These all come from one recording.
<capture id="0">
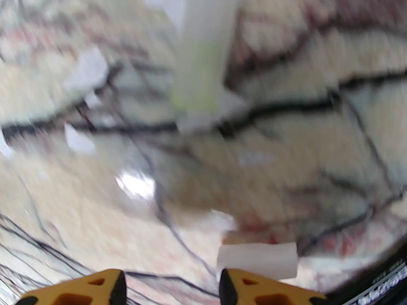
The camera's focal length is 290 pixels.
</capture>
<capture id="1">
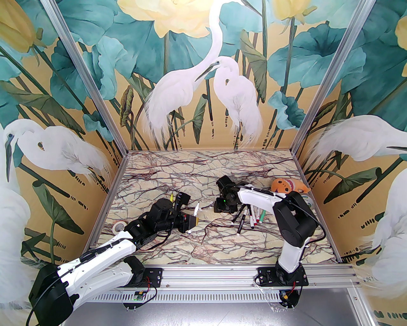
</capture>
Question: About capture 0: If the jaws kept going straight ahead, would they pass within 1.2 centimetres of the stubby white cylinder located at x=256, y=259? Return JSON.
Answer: {"estimate": false}

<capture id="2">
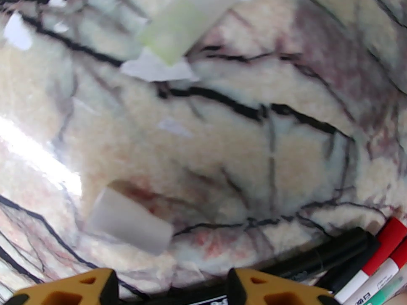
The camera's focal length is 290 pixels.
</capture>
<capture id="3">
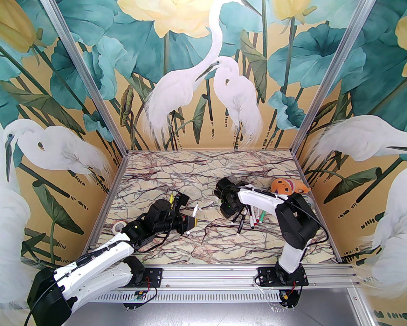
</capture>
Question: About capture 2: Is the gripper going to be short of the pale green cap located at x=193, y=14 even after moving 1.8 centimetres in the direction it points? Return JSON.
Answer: {"estimate": true}

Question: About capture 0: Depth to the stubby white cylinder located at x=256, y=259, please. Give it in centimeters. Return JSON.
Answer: {"estimate_cm": 9.3}

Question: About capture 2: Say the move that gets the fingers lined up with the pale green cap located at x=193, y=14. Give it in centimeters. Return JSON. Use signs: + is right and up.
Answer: {"right_cm": 0.4, "up_cm": 7.5}

